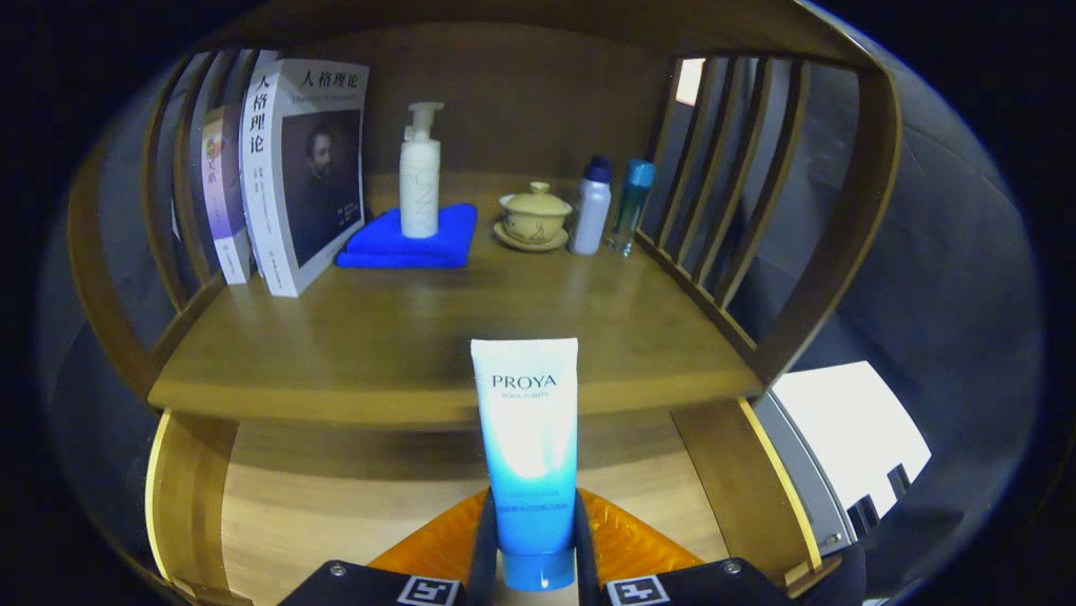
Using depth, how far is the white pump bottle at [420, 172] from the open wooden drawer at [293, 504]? About 37.9 centimeters, straight-line.
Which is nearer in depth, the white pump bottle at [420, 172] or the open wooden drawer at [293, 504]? The open wooden drawer is closest.
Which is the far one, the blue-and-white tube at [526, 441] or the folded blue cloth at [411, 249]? The more distant is the folded blue cloth.
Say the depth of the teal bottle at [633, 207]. The camera is 36.9 centimeters from the teal bottle at [633, 207].
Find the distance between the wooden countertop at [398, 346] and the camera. Maybe 23.5 centimeters.
